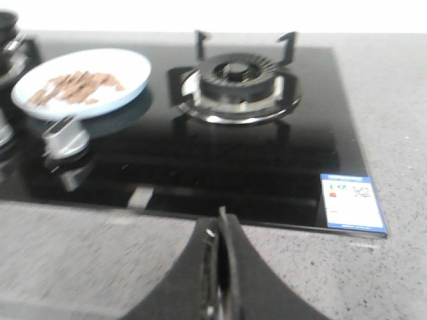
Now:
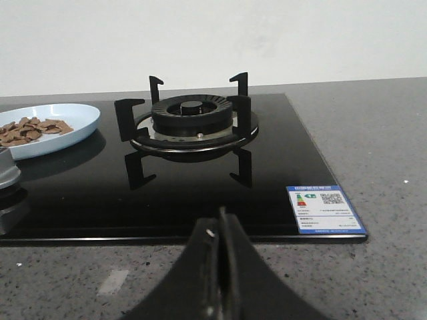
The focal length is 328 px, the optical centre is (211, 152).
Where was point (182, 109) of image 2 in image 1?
[227, 74]
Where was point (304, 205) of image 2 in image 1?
[335, 197]
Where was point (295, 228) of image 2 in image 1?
[324, 219]
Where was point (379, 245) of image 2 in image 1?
[397, 242]
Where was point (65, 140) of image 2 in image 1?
[120, 101]
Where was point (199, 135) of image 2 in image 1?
[243, 104]
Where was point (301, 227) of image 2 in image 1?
[329, 220]
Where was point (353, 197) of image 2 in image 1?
[381, 189]
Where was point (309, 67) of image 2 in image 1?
[362, 14]
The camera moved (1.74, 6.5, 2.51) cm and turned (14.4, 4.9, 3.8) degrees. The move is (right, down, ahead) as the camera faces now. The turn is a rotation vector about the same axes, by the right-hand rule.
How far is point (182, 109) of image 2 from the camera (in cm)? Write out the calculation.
In image 1: (227, 74)
Lens distortion: small
With the camera's turn undone = (227, 74) rotated by (-14.4, -4.9, -3.8) degrees = (196, 158)
Parallax in y = 158 − 109 = 49 px
Pixels from centre = 158 − 152 = 6 px
Depth = (focal length × move down − pixels from centre × move ahead) ÷ parallax = (328 × 6.5 − 6 × 2.51) ÷ 49 = (2132 − 15.06) ÷ 49 = 2116.94 ÷ 49 = 43.2 cm
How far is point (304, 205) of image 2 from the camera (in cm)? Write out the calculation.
In image 1: (335, 197)
Lens distortion: small
With the camera's turn undone = (335, 197) rotated by (-14.4, -4.9, -3.8) degrees = (316, 275)
Parallax in y = 275 − 205 = 70 px
Pixels from centre = 275 − 152 = 123 px
Depth = (focal length × move down − pixels from centre × move ahead) ÷ parallax = (328 × 6.5 − 123 × 2.51) ÷ 70 = (2132 − 308.73) ÷ 70 = 1823.27 ÷ 70 = 26.0 cm
